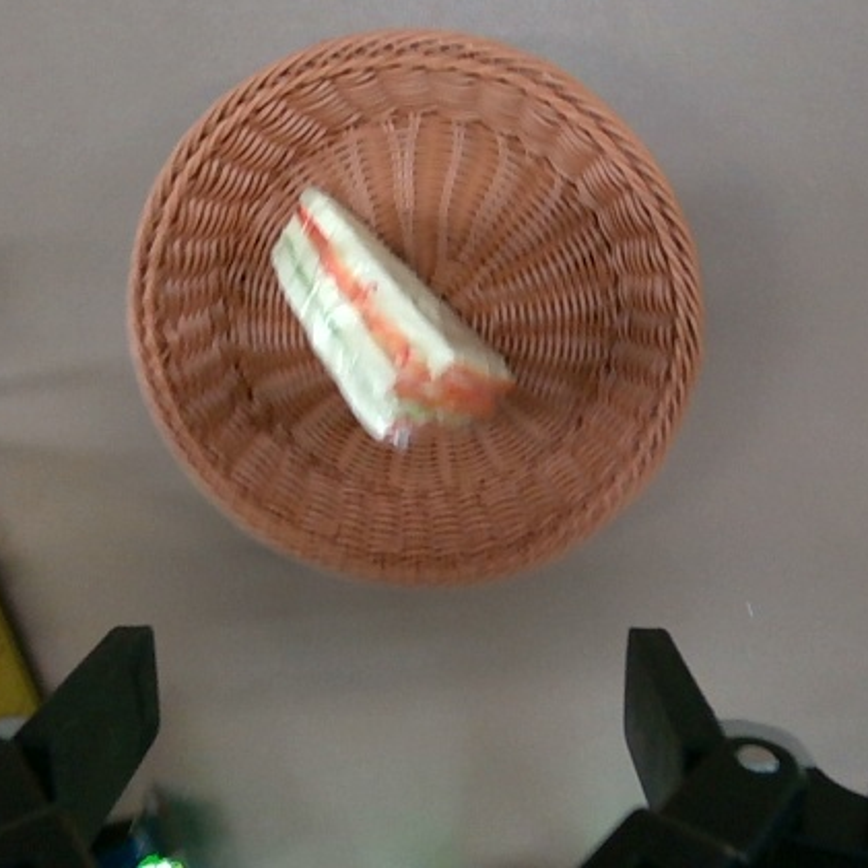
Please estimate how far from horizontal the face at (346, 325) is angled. Around 52°
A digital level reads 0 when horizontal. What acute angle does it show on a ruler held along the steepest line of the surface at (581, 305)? Around 6°
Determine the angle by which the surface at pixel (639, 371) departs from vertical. Around 29°
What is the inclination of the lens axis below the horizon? Around 66°
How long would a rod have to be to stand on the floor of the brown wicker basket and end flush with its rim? Around 45 mm
